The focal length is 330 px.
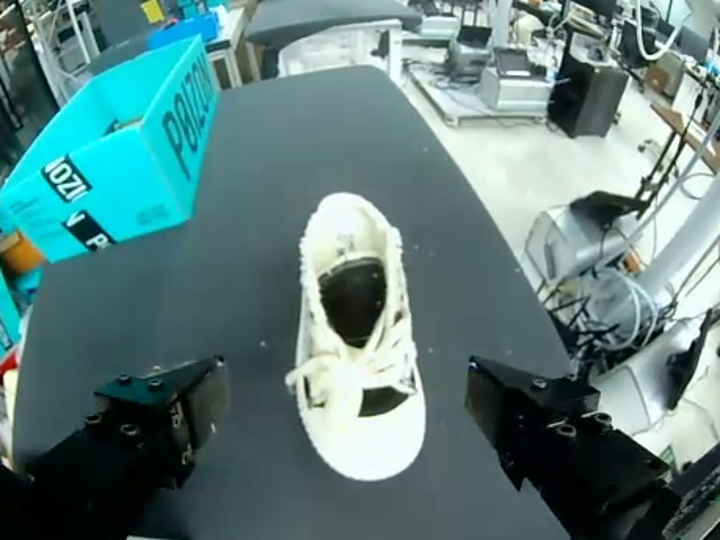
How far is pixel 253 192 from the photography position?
0.417 meters

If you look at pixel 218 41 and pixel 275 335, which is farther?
pixel 218 41

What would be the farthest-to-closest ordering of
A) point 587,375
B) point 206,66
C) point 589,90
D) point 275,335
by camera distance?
1. point 589,90
2. point 587,375
3. point 206,66
4. point 275,335

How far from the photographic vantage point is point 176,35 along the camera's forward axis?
1.001 meters

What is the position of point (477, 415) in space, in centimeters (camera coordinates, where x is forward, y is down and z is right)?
(9.7, 4.8, 3.9)

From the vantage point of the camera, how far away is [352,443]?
20.7cm

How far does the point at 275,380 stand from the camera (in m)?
0.282

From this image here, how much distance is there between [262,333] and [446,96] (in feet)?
6.720

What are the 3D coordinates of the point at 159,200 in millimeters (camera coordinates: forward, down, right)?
(346, -82, -245)

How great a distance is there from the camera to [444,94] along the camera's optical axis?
187.2 cm

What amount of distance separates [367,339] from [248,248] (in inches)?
7.79

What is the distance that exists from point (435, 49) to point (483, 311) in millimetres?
3080

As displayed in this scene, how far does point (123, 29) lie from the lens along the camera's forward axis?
98.4 cm

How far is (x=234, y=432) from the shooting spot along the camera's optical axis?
0.253 metres

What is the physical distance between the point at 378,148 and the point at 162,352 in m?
0.396

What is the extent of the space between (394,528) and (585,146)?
7.860ft

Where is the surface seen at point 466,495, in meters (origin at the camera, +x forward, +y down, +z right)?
(0.221, 0.190, 0.091)

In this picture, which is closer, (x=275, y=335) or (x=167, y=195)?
(x=275, y=335)

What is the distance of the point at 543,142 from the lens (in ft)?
5.749

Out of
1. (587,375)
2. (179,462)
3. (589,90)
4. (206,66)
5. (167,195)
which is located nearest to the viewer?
(179,462)

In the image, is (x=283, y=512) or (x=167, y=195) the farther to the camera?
(x=167, y=195)

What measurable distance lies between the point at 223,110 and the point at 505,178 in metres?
1.419

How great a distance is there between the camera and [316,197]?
0.409m
